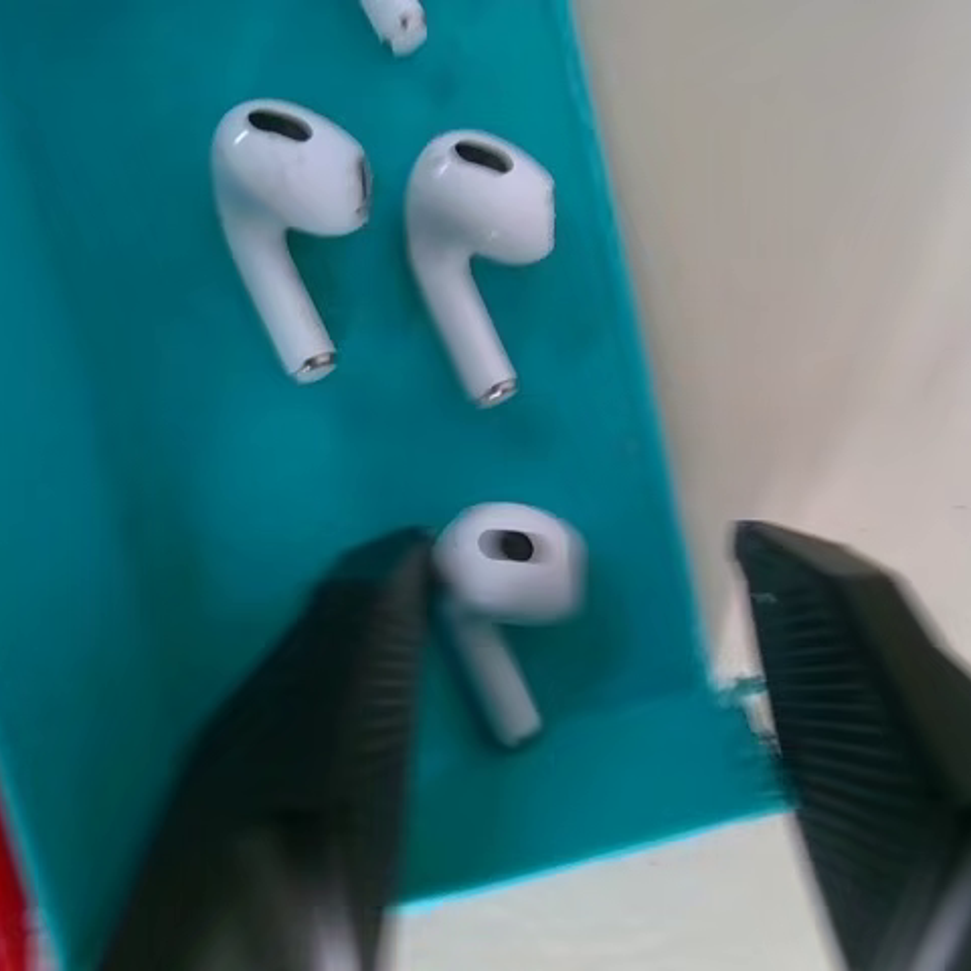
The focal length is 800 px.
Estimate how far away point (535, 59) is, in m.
0.108
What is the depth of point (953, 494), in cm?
12.5
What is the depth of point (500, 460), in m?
0.110
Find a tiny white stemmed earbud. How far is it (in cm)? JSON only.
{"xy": [288, 170], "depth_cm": 9.2}
